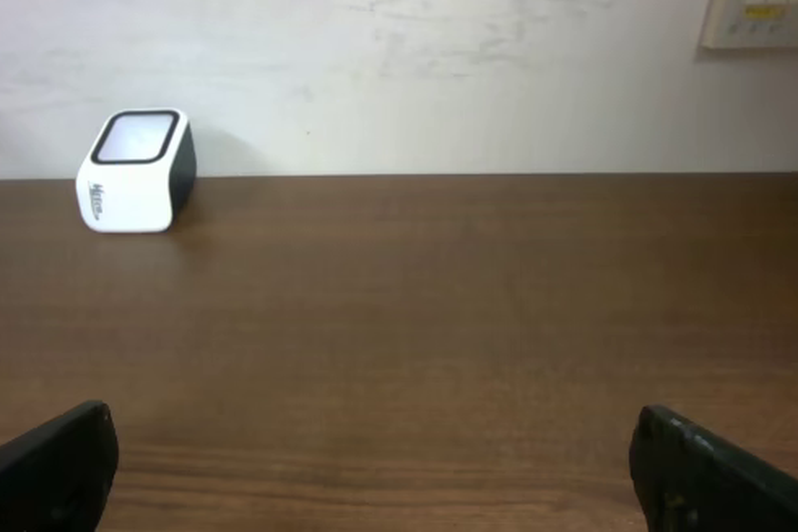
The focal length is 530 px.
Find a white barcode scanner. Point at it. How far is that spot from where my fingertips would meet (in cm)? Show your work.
Where the fingertips would meet: at (369, 431), depth: about 9.5 cm
White barcode scanner: at (135, 179), depth: about 49.0 cm
Ahead = object depth - fingertip depth = 49.0 - 9.5 = 39.5 cm
Right of the fingertips: about -21.9 cm
Down from the fingertips: about -8.8 cm
Total distance = sqrt(ahead^2 + right^2 + down^2) = sqrt(39.5^2 + (-21.9)^2 + (-8.8)^2) = 46.0 cm
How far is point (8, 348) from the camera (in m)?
0.372
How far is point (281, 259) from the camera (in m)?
0.470
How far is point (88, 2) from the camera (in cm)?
54.5
